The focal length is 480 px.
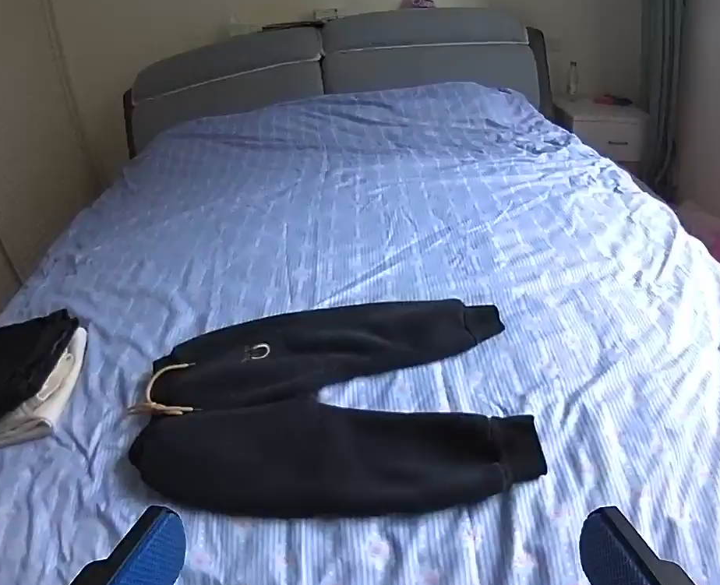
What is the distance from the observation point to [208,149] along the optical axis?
5.313 feet

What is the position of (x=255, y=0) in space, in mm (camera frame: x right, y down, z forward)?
(-497, -1397, 1935)

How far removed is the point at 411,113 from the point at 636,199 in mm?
832

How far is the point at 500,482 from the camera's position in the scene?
18.42 inches

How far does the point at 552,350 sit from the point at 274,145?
3.951 ft

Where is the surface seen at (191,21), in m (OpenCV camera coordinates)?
(-0.813, -1.342, 1.970)

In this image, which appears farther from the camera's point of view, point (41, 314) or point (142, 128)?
point (142, 128)

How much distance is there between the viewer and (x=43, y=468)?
58.1 centimetres

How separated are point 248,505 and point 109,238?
0.982 m

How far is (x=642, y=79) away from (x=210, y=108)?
2.054 meters

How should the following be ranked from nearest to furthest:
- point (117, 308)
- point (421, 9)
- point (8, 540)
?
point (8, 540) < point (117, 308) < point (421, 9)

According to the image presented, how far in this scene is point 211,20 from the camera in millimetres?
1977

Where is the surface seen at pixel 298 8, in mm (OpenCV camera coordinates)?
(-298, -1345, 1969)

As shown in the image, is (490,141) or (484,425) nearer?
(484,425)

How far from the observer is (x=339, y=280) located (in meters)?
0.839

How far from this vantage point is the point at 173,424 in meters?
0.563

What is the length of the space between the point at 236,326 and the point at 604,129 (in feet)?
6.458

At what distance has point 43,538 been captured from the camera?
48.7 cm

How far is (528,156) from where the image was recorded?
50.11 inches

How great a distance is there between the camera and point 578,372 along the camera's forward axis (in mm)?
600

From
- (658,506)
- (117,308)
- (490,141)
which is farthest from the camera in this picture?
(490,141)

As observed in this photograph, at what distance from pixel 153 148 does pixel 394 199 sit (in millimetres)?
1181

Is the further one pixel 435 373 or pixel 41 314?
pixel 41 314
